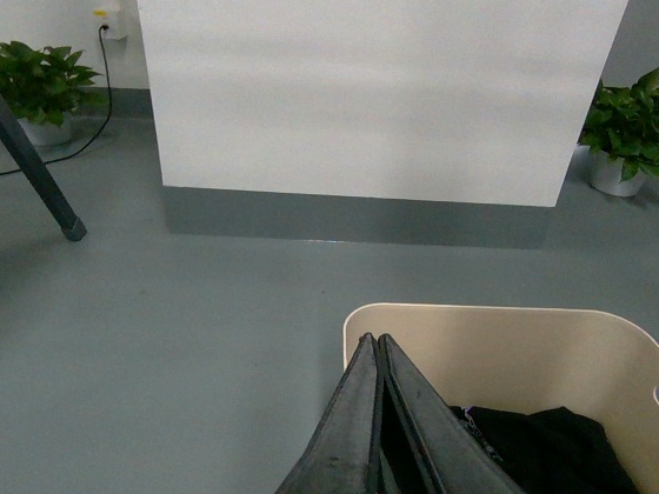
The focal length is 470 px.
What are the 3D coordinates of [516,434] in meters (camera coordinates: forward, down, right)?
(0.623, 0.253, 0.251)

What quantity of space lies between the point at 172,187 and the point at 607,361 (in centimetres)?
90.0

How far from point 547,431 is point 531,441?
0.026 m

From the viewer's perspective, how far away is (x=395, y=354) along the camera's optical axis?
9.0cm

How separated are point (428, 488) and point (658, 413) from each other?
617 millimetres

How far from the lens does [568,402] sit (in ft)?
2.156

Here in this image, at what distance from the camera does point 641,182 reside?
59.75 inches

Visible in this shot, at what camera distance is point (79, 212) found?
4.024 feet

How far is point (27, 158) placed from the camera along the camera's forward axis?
2.871 feet

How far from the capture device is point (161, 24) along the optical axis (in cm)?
87.5

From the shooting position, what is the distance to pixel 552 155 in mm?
1058

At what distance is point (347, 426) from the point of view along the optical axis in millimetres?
70

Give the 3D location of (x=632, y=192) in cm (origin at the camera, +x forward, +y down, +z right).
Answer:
(153.8, -17.9, 99.1)

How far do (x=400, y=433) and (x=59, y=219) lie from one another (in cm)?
112.9

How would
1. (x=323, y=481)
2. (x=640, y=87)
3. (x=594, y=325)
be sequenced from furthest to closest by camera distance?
(x=640, y=87) → (x=594, y=325) → (x=323, y=481)

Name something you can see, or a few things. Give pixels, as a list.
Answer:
- black cable [80,151]
- hamper [503,327]

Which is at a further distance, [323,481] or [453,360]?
[453,360]

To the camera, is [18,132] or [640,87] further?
[640,87]
